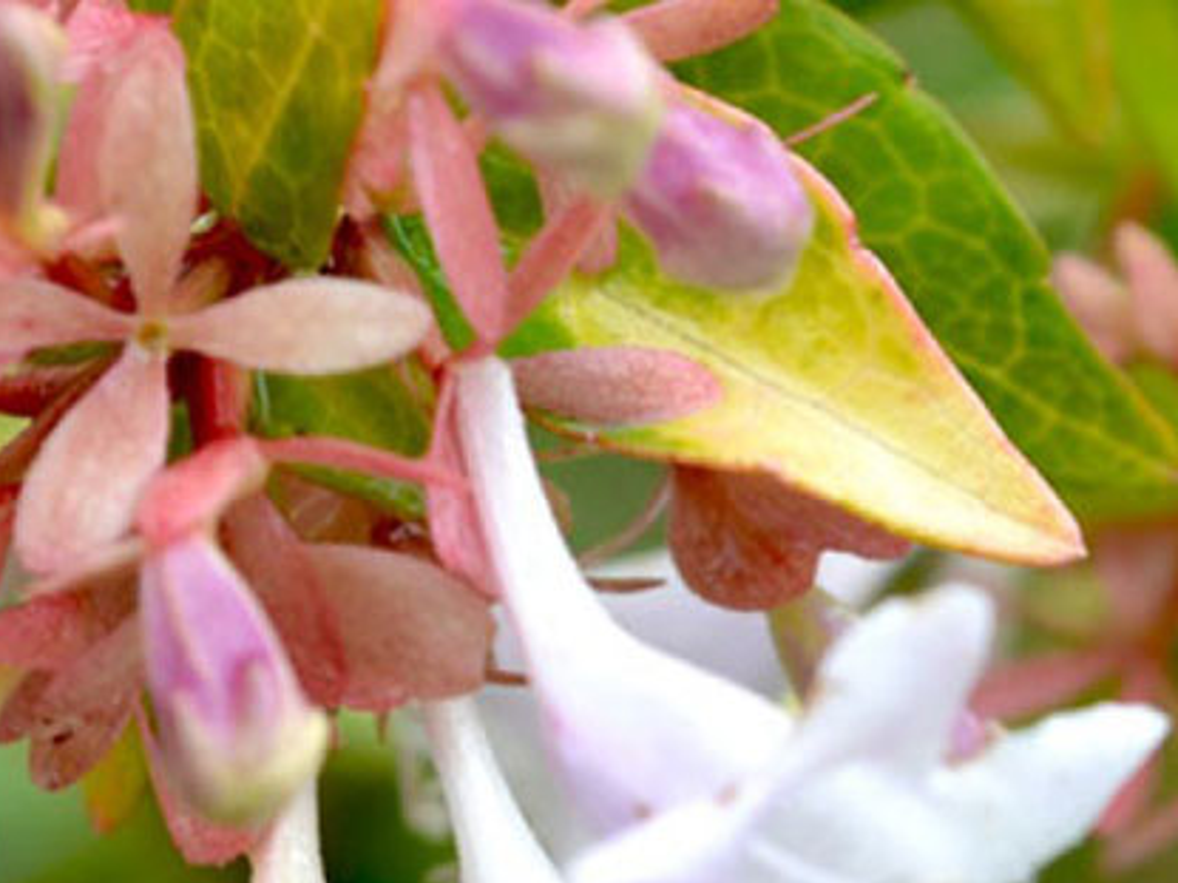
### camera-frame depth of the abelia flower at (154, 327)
145 millimeters

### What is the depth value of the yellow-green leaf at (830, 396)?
151 millimeters

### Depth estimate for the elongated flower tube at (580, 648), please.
143 millimeters

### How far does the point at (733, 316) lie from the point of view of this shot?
155 millimeters

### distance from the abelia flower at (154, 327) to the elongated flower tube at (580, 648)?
17 millimeters

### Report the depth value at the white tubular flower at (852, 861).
141 millimeters

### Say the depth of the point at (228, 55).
151 millimeters

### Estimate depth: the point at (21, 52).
134 millimeters

